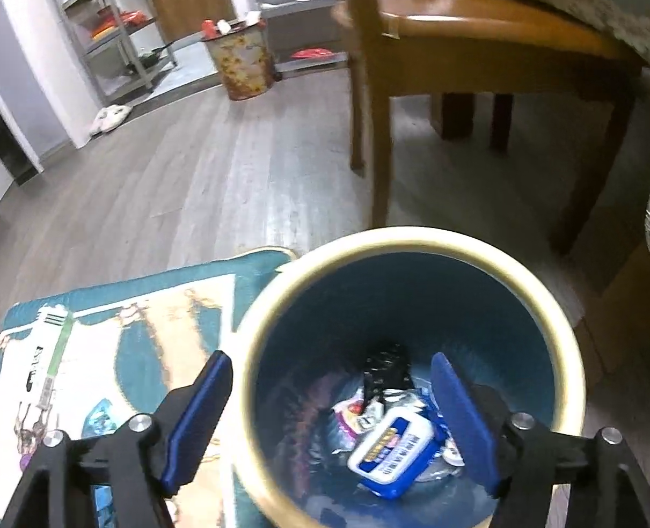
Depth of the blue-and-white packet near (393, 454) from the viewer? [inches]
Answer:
12.2 in.
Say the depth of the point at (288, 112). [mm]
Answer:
1006 mm.
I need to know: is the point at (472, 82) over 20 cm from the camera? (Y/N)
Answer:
Y.
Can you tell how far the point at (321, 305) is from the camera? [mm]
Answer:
294 mm.
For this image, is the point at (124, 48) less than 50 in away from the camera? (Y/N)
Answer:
N.
